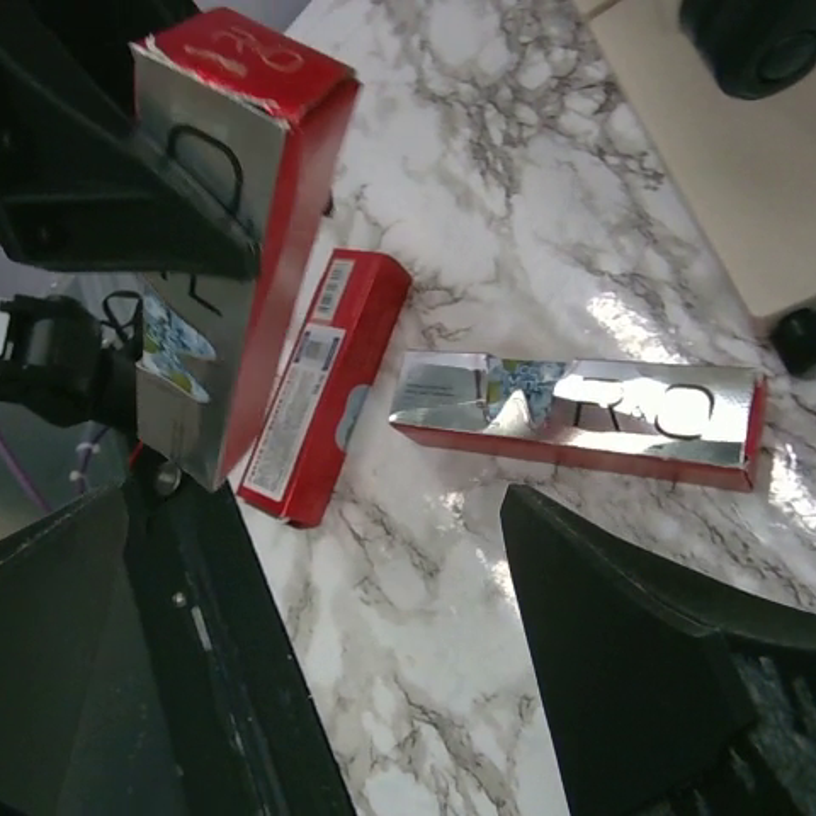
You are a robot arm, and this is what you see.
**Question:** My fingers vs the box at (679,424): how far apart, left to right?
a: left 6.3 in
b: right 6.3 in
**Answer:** b

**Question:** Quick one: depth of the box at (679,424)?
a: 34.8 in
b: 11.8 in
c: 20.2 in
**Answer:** b

